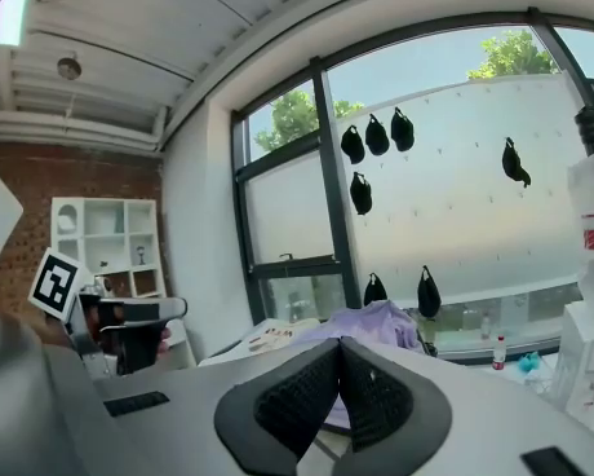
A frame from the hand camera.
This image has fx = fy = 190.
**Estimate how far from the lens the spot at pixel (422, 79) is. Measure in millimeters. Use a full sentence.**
The camera sees the spot at pixel (422, 79) at a depth of 844 millimeters.

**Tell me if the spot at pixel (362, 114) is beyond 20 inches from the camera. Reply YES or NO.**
YES

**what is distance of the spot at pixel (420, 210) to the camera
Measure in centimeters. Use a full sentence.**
In this image, the depth of the spot at pixel (420, 210) is roughly 91.8 centimeters.

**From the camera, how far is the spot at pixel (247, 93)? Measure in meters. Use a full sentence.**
From where the picture was taken, the spot at pixel (247, 93) is about 1.547 meters away.

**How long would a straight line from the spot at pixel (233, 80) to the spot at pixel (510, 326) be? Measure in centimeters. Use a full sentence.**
The distance from the spot at pixel (233, 80) to the spot at pixel (510, 326) is 257.6 centimeters.

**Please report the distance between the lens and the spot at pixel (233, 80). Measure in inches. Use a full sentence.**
The range from the camera to the spot at pixel (233, 80) is 54.0 inches.

